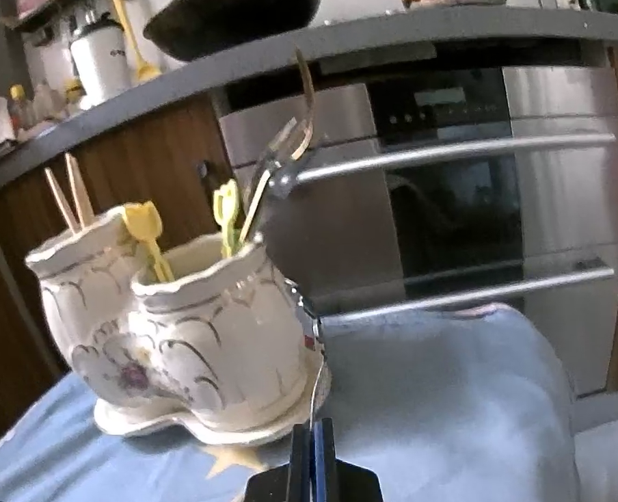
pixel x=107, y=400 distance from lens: 0.250m.
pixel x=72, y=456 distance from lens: 0.259m.
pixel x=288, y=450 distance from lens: 0.229m.
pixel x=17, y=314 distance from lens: 0.653m.
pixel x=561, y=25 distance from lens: 0.448m.
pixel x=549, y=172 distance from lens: 0.541m.
